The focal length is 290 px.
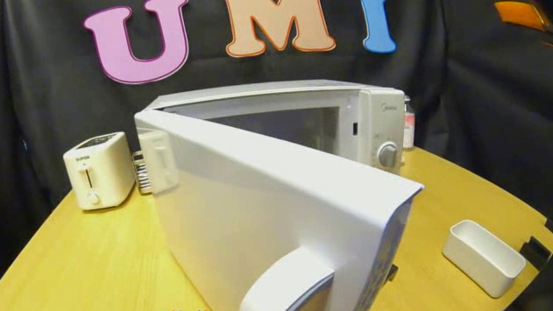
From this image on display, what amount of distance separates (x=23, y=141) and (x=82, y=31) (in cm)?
42.2

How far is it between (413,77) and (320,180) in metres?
0.975

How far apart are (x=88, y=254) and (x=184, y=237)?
0.763 feet

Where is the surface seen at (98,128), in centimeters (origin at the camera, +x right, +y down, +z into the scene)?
(-50.7, -10.8, 69.7)

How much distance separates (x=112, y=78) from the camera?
672 millimetres

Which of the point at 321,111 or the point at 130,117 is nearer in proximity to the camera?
the point at 321,111

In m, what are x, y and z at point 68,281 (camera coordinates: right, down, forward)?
(-0.291, 0.205, 0.281)

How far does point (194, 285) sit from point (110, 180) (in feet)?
1.176

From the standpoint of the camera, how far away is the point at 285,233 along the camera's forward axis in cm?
13.4

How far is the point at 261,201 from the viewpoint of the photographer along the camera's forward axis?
0.478ft

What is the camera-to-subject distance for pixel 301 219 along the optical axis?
0.123m

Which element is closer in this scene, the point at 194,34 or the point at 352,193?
the point at 352,193

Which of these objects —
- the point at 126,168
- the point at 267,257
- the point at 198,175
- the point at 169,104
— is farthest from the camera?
the point at 126,168

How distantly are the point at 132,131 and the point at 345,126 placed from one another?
23.44 inches

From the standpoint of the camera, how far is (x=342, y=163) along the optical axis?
131 millimetres

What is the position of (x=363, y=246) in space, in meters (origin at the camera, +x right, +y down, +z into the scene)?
(0.035, 0.037, 0.098)

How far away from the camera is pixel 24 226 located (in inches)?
20.83

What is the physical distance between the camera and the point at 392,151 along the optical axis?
0.438 m

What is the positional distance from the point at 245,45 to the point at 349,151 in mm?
481

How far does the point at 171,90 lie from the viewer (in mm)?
724

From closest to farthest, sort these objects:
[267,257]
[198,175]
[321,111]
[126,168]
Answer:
[267,257]
[198,175]
[321,111]
[126,168]

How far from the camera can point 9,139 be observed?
0.516 metres

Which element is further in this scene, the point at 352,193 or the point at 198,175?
the point at 198,175
